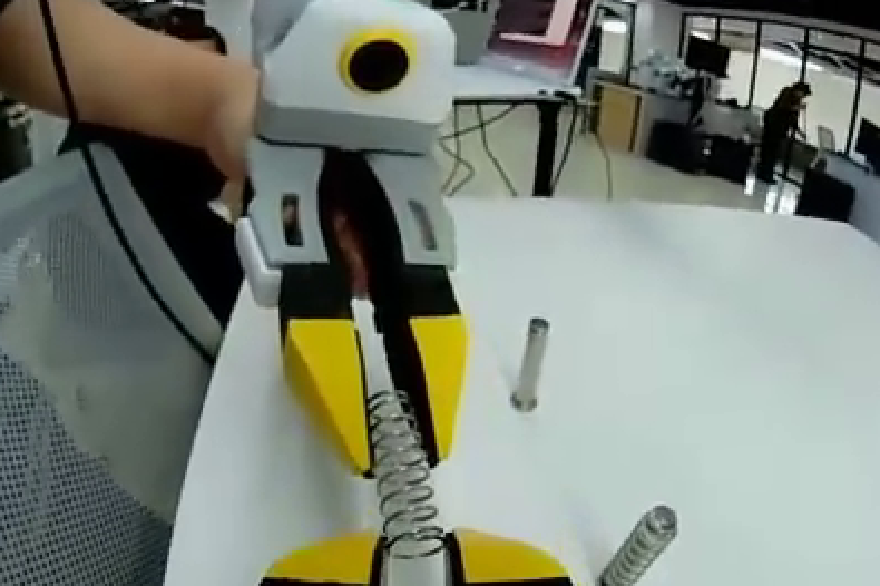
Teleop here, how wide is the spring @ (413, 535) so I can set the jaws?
1.5 cm
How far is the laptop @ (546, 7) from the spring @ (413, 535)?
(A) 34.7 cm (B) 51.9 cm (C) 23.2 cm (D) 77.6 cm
D
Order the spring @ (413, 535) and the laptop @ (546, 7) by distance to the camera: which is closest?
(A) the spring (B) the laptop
A
